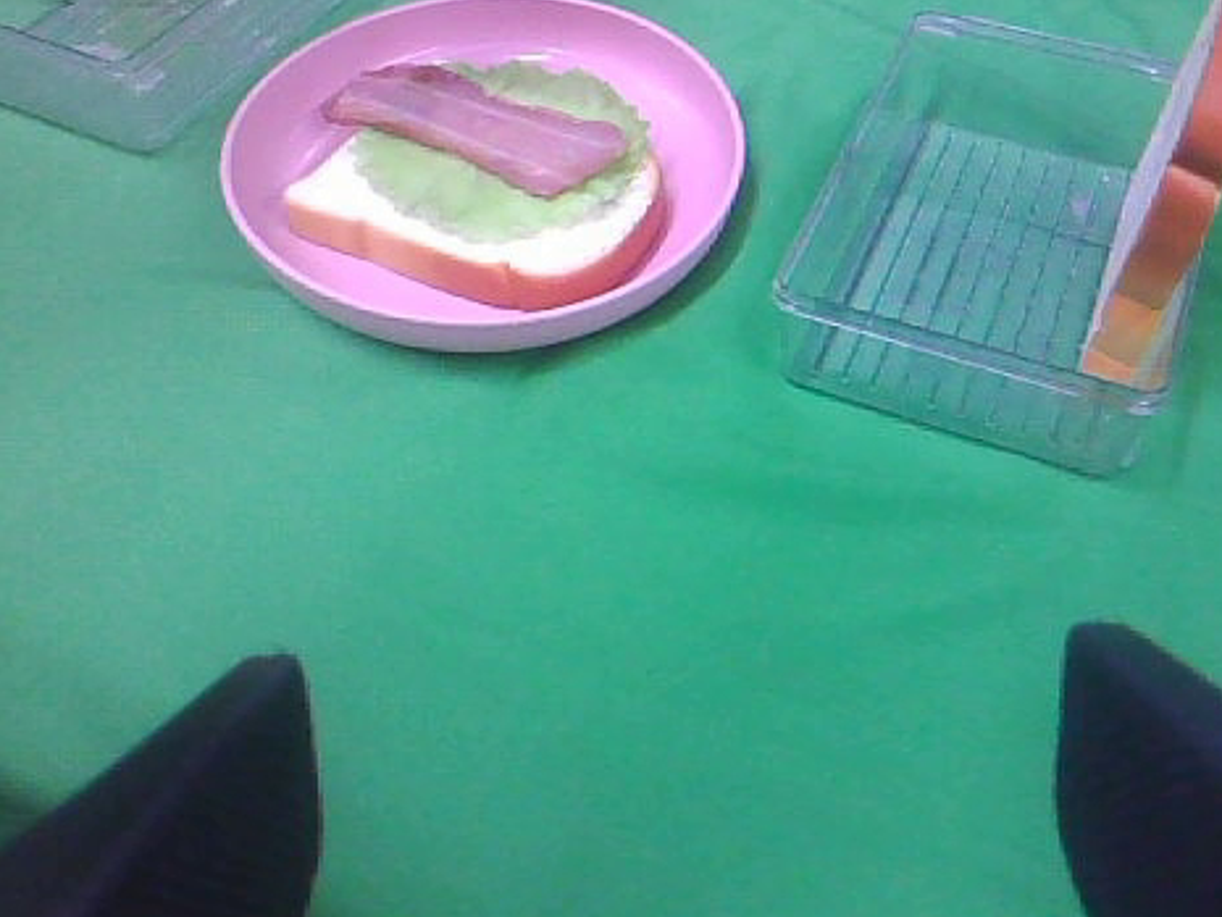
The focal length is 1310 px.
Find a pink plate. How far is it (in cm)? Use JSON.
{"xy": [279, 135], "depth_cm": 54.0}
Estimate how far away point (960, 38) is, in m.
0.56
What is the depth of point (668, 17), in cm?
63.3
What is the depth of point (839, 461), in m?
0.45
